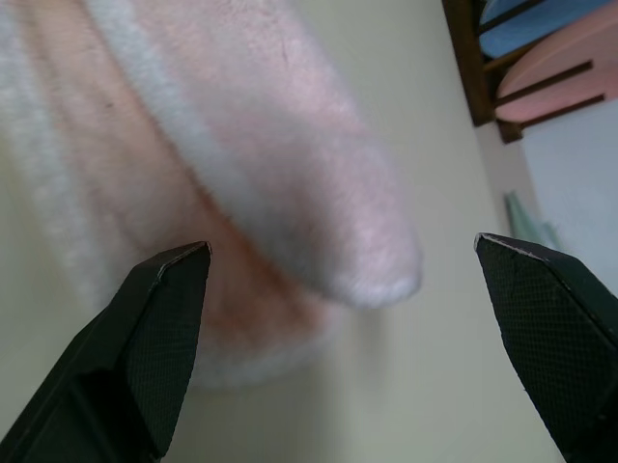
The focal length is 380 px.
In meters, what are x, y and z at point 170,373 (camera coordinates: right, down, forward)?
(-0.026, 0.028, 0.073)

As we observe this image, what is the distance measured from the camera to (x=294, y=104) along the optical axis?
5.77 inches

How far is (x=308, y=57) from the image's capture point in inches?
6.57

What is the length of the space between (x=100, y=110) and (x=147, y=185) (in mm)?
20

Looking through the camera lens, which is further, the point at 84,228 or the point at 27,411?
the point at 84,228

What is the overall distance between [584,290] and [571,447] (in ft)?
0.091

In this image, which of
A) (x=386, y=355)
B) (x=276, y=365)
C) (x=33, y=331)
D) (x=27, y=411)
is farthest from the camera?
(x=386, y=355)

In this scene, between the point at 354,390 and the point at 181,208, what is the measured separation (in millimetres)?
92

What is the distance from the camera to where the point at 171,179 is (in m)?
0.097

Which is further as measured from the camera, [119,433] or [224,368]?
[224,368]

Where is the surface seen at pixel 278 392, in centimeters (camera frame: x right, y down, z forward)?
(-0.7, 4.7, 11.0)

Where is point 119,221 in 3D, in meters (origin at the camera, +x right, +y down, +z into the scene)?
(-0.042, -0.002, 0.087)

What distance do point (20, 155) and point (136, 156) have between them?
0.076ft

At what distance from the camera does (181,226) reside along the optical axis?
9.7cm

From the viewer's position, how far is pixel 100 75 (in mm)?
91

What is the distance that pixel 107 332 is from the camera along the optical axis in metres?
0.061

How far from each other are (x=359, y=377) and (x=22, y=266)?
0.114m

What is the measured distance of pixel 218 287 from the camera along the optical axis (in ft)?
0.332

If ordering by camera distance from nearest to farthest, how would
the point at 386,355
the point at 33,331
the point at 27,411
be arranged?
the point at 27,411 → the point at 33,331 → the point at 386,355

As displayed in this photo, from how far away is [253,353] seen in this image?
0.345 ft

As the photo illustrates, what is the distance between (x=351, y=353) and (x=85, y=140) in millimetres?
110

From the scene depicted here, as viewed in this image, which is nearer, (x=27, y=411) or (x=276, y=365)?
(x=27, y=411)

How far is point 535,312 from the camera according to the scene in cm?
7.7
